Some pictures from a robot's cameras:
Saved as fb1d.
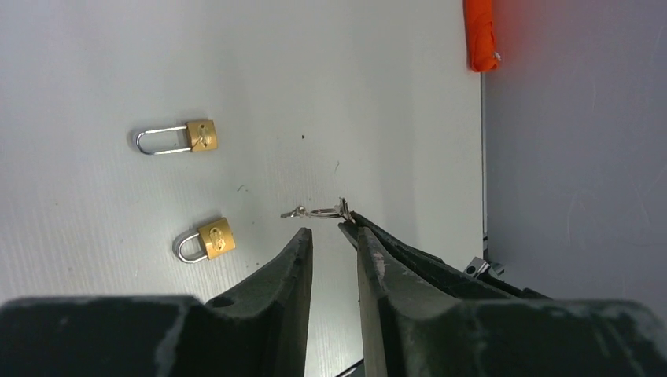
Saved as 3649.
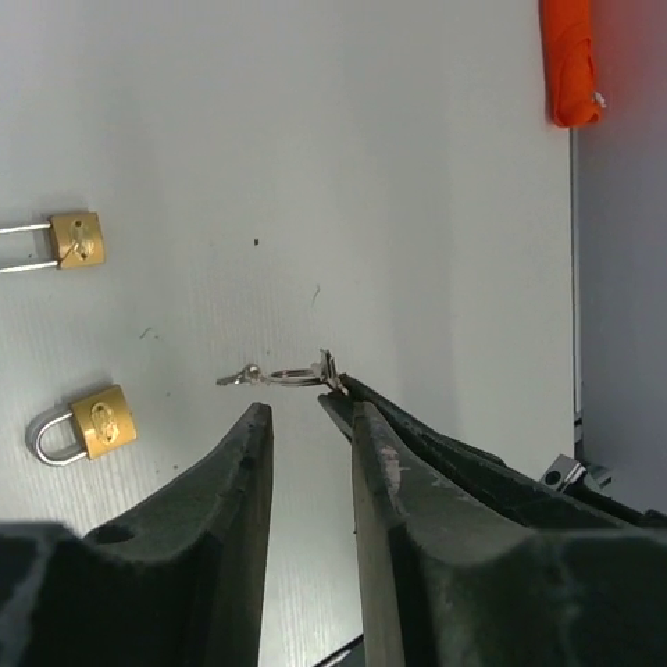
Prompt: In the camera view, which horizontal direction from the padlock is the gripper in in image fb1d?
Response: Right

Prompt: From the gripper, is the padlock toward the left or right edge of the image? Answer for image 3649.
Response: Left

